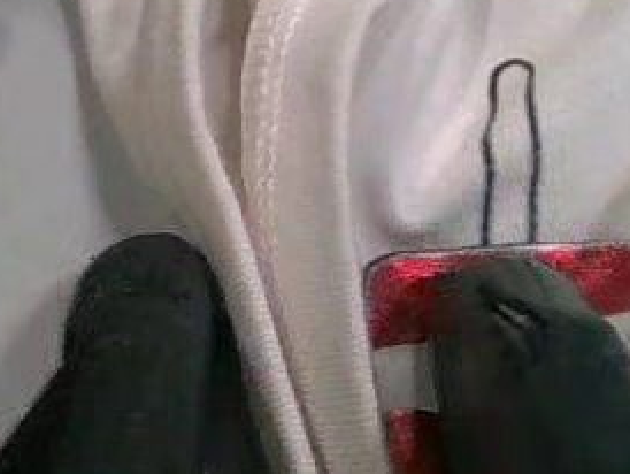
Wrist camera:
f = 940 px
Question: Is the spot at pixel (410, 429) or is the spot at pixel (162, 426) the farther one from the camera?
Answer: The spot at pixel (410, 429)

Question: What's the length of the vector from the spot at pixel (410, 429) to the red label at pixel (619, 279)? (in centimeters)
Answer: 3.0 centimetres

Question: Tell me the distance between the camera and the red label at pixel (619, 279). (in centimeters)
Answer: 10.5 centimetres

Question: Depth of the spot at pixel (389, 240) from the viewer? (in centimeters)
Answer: 10.7 centimetres

